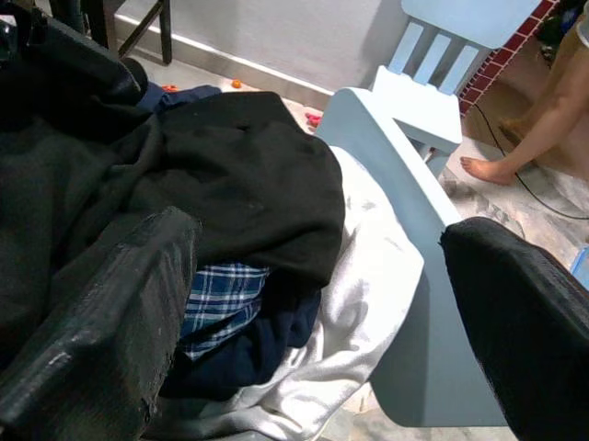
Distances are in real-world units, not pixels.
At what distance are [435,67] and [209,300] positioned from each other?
1220mm

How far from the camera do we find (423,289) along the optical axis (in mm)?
339

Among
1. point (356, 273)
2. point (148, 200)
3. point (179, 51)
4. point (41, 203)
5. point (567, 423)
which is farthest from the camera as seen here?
point (179, 51)

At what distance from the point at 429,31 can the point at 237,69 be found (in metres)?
0.66

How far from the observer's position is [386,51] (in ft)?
4.06

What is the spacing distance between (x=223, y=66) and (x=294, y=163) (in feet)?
3.98

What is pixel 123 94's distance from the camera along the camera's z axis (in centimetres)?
22.8

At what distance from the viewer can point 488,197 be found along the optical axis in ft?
4.71

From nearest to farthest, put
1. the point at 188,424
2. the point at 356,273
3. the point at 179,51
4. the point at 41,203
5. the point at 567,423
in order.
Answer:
the point at 567,423 → the point at 41,203 → the point at 188,424 → the point at 356,273 → the point at 179,51

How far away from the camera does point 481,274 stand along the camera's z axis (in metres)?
0.08

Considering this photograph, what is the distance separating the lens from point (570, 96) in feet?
3.95

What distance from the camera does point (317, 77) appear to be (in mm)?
1351

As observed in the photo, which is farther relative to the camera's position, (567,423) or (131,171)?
(131,171)

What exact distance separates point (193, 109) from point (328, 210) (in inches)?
6.19

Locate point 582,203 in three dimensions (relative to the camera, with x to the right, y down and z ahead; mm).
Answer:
(1245, -54, 1599)

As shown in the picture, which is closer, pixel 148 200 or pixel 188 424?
pixel 148 200

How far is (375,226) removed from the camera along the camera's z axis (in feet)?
1.12

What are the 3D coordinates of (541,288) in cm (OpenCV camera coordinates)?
(4.4, 1.3, 6.6)

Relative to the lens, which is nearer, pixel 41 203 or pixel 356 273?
pixel 41 203

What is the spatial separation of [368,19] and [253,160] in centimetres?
110.7

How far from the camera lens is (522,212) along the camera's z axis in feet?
4.74

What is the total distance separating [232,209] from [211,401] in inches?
5.20

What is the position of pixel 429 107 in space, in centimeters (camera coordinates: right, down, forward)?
(41.7, -33.6, 114.3)
